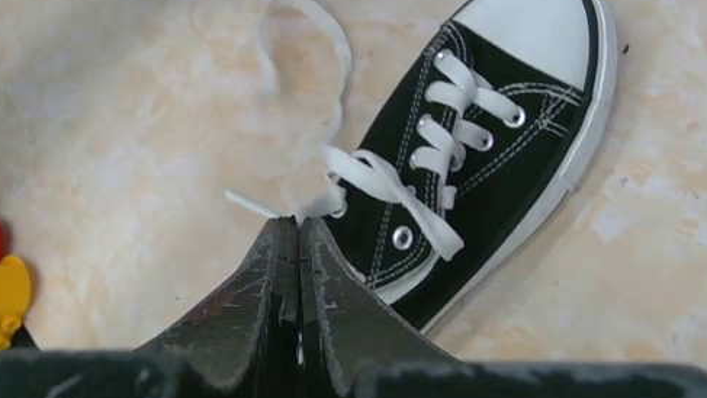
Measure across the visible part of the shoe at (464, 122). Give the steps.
Physical span ≈ 9.0 cm
Opposite edges: (409, 70), (556, 208)
Span in pixels = sqrt((556 - 409)^2 + (208 - 70)^2) = 202 px
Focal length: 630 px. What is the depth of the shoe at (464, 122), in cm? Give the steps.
Depth = focal length * physical span / span in pixels = 630 * 9.0 / 202 = 28.1 cm
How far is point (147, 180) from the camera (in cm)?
36.6
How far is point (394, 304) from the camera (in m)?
0.254
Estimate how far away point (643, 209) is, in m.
0.269
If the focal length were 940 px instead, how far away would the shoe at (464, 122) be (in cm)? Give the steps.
Depth = focal length * physical span / span in pixels = 940 * 9.0 / 202 = 41.9 cm
